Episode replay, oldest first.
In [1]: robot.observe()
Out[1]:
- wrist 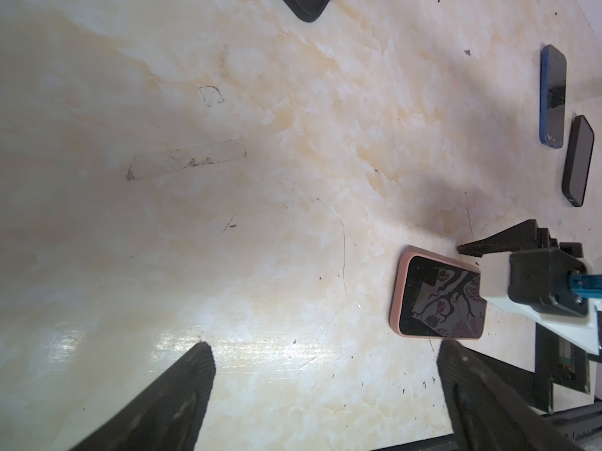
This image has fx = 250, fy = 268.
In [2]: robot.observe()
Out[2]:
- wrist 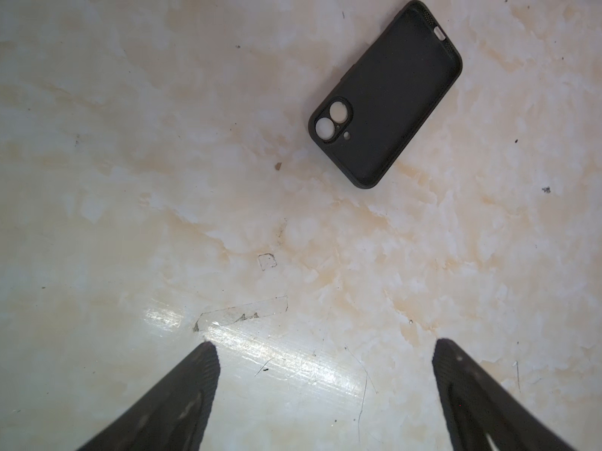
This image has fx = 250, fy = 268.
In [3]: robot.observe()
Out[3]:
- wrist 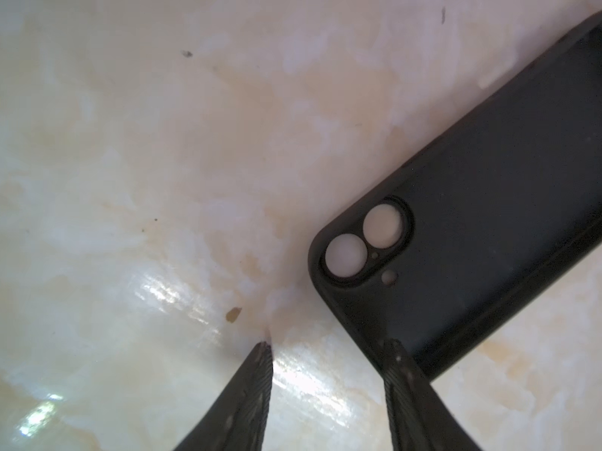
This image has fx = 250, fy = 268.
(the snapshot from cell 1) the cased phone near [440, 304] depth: 0.26 m
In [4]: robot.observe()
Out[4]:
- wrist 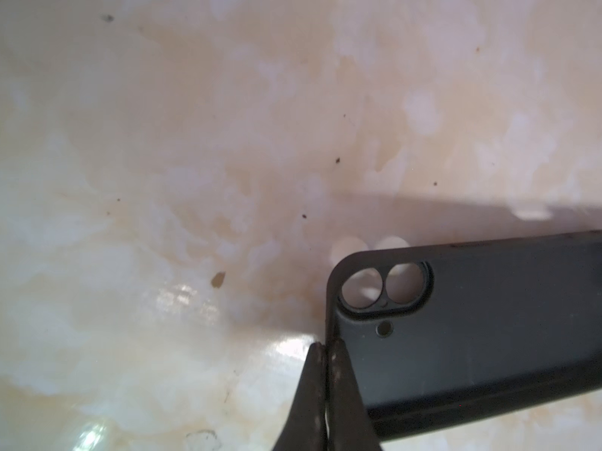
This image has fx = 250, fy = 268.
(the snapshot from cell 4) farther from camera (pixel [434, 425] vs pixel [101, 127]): Pixel [434, 425]
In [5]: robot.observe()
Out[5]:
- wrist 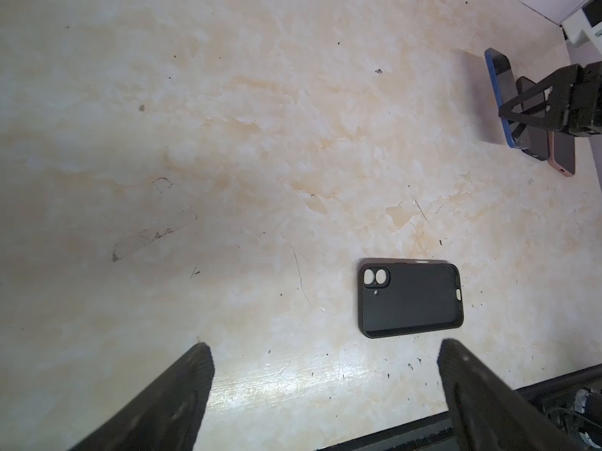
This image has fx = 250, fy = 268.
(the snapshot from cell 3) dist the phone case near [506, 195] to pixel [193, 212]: 0.12 m
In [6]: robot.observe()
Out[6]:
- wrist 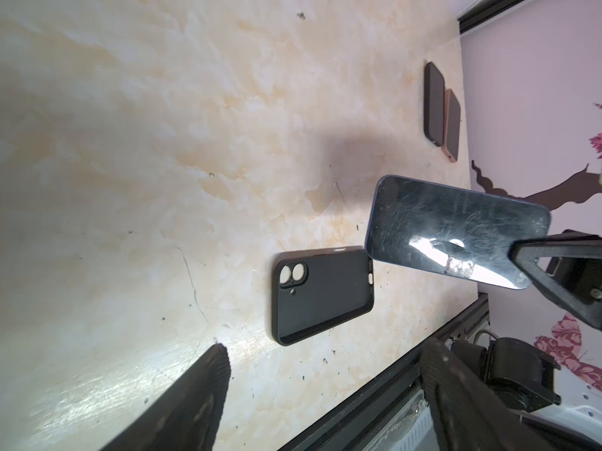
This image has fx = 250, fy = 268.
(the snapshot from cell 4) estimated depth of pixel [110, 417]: 0.11 m
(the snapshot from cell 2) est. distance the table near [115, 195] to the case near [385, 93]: 0.21 m
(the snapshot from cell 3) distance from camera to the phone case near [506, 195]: 0.09 m
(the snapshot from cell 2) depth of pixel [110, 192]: 0.18 m
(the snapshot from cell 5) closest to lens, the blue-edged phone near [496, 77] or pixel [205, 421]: Pixel [205, 421]
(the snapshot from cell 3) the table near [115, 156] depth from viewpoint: 0.09 m
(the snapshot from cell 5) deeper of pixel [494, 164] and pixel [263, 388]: Pixel [494, 164]
